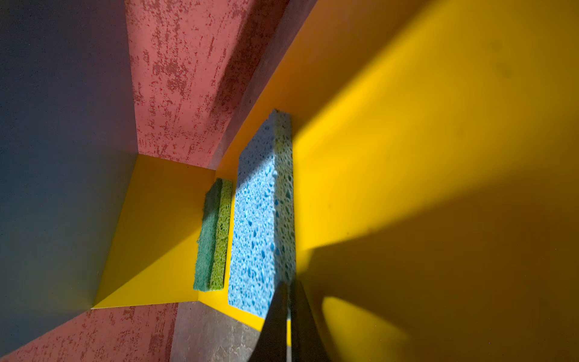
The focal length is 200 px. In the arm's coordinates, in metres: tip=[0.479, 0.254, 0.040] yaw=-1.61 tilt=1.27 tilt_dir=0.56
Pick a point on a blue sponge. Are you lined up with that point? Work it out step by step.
Blue sponge: pixel (260, 219)
Where the gripper would land if lowered straight down: (306, 291)
Offset right in the image ~ -0.023 m
Offset up in the image ~ 0.036 m
Image right, in the arm's axes = (cos(yaw), sin(yaw)) = (cos(-1.61), sin(-1.61)) = (-0.039, -0.999)
Image up, in the arm's axes = (-sin(yaw), cos(yaw)) = (0.999, -0.039)
Move = offset right * image right + offset up * image up = -0.023 * (-0.039, -0.999) + 0.036 * (0.999, -0.039) = (0.037, 0.022) m
Target = tip + move = (0.479, 0.254) + (0.037, 0.022) = (0.516, 0.276) m
Distance to move = sqrt(0.037**2 + 0.022**2) = 0.043 m
Lined up (within 0.02 m)? 0.043 >= 0.02, so no
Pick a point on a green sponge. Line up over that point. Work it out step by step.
Green sponge: pixel (213, 238)
Where the gripper would land if lowered straight down: (306, 291)
Offset right in the image ~ -0.138 m
Offset up in the image ~ 0.042 m
Image right, in the arm's axes = (cos(yaw), sin(yaw)) = (cos(-1.61), sin(-1.61)) = (-0.039, -0.999)
Image up, in the arm's axes = (-sin(yaw), cos(yaw)) = (0.999, -0.039)
Move = offset right * image right + offset up * image up = -0.138 * (-0.039, -0.999) + 0.042 * (0.999, -0.039) = (0.047, 0.136) m
Target = tip + move = (0.479, 0.254) + (0.047, 0.136) = (0.526, 0.390) m
Distance to move = sqrt(0.047**2 + 0.136**2) = 0.144 m
Lined up before the move (within 0.02 m)? 0.144 >= 0.02, so no
